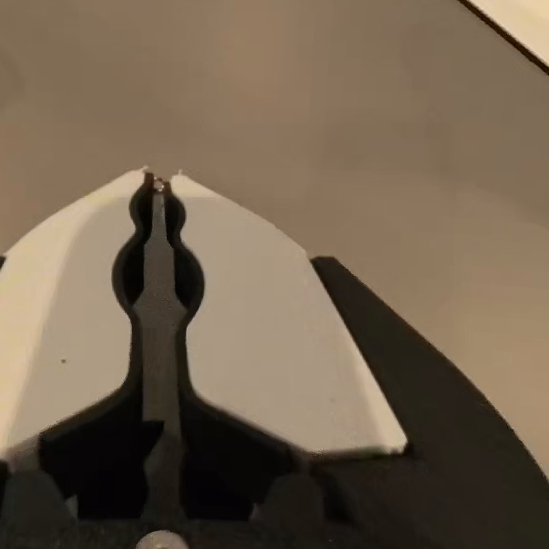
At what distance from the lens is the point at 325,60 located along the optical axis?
21.3cm

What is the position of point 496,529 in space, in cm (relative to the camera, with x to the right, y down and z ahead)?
(2.2, 2.7, 6.5)

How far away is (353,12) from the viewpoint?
0.227 m

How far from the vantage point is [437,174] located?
0.665 ft

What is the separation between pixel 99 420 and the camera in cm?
6.5

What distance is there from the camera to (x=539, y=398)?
7.05 inches

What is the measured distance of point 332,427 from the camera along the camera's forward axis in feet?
0.234

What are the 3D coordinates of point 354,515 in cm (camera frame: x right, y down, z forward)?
(0.7, 2.6, 6.3)

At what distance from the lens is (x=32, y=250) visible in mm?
88

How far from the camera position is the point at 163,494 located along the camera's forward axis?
142 millimetres

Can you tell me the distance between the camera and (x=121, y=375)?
0.232 ft
